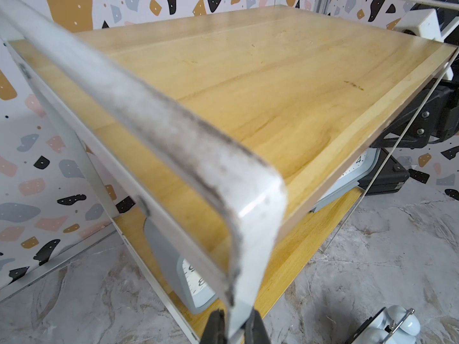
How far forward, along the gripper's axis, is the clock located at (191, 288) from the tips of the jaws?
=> Around 58 mm.
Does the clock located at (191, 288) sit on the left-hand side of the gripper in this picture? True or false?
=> True.
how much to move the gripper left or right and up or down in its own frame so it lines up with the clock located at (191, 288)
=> Left 35 mm; down 45 mm.
